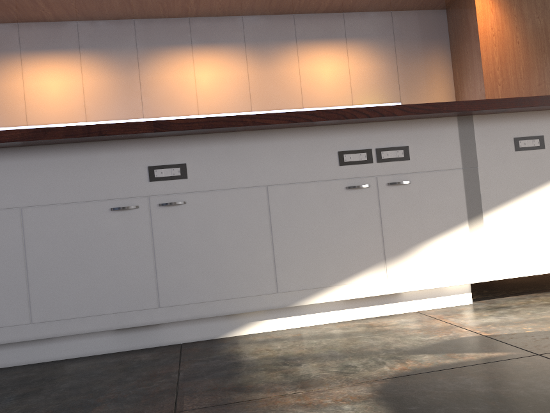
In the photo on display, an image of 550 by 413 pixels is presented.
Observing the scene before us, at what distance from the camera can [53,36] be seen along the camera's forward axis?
5028 mm

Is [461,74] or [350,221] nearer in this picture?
[350,221]

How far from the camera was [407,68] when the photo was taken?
5485 mm

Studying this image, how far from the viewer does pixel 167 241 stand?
2473 mm

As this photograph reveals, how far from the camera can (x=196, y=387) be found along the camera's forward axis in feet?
5.85

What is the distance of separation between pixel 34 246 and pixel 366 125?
1544mm

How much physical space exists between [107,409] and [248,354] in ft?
2.09

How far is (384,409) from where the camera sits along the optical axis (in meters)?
1.39

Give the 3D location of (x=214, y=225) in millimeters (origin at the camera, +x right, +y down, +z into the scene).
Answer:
(-265, 82, 2506)

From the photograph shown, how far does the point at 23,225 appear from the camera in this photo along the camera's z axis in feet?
7.86

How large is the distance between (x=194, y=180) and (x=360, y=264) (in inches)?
33.1

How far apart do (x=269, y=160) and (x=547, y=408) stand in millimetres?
1586

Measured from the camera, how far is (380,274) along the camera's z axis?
8.55ft

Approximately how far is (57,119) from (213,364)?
11.9ft

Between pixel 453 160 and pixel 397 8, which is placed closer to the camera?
pixel 453 160

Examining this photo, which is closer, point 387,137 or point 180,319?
point 180,319

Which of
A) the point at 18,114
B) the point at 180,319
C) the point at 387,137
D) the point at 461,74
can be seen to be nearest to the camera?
the point at 180,319

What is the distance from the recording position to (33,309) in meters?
2.39

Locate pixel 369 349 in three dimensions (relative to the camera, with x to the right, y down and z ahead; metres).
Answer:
(0.34, 0.51, 2.02)

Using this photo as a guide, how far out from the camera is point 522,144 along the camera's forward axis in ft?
8.98

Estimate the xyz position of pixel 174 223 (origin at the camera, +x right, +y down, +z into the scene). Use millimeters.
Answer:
(-437, 75, 2482)

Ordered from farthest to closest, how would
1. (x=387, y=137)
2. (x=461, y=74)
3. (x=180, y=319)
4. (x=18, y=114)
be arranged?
(x=461, y=74) → (x=18, y=114) → (x=387, y=137) → (x=180, y=319)

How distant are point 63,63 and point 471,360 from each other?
445 centimetres
